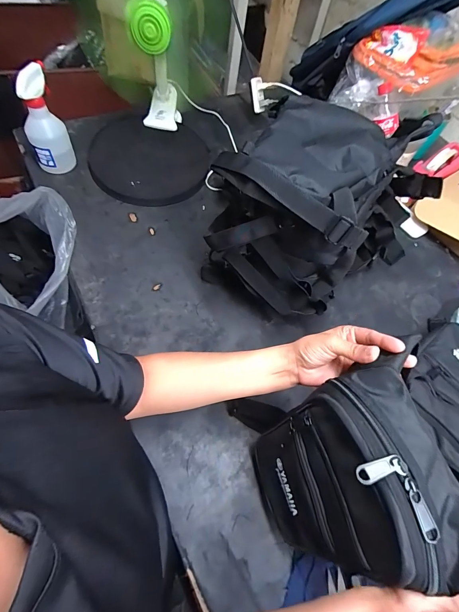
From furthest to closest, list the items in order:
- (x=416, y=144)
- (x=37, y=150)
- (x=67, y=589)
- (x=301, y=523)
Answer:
(x=416, y=144), (x=37, y=150), (x=301, y=523), (x=67, y=589)

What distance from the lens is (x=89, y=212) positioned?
2.176 ft

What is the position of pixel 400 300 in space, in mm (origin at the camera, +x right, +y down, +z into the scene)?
(379, -13, 665)

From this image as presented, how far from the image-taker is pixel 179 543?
40.8cm

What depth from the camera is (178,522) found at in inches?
16.50

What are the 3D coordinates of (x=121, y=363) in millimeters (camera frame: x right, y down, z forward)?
(-127, 68, 353)

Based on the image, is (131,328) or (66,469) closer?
(66,469)

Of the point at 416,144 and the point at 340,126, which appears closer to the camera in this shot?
the point at 340,126

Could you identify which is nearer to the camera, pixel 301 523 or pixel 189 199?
pixel 301 523

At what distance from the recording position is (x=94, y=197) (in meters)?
0.67

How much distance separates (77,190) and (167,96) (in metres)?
0.35

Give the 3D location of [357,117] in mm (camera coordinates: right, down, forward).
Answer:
(207, -304, 485)

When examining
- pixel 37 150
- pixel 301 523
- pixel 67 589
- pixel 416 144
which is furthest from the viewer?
pixel 416 144

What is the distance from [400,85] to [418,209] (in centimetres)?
29.3

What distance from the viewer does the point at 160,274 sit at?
23.98 inches

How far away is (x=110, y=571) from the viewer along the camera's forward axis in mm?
218

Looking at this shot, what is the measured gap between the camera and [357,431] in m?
0.27

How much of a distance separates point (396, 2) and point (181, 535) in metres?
1.17

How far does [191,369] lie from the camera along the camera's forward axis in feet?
1.26

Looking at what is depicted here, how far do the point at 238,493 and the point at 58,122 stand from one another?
2.565ft

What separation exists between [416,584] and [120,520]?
0.813ft

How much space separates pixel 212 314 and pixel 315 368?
26.5cm

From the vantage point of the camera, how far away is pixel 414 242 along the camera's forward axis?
2.468ft
